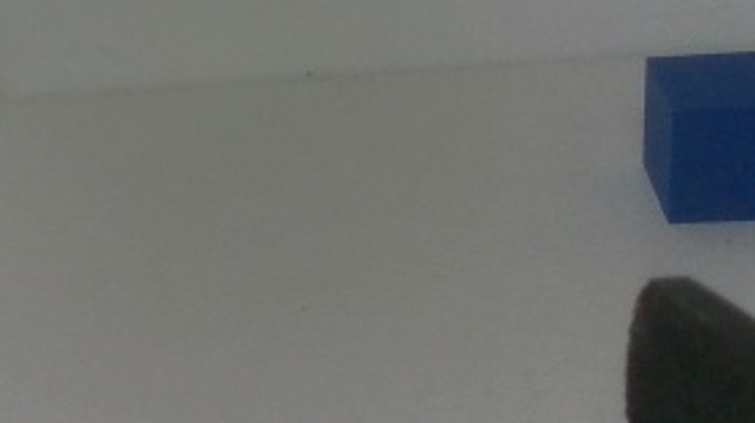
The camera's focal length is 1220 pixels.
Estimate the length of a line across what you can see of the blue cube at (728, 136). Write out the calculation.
Real span ≈ 6.9 cm
Edges: (728, 55), (728, 219)
Span in pixels = 219 - 55 = 164 px
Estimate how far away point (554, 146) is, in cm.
55.0
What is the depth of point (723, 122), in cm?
46.4
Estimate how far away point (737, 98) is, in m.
0.471
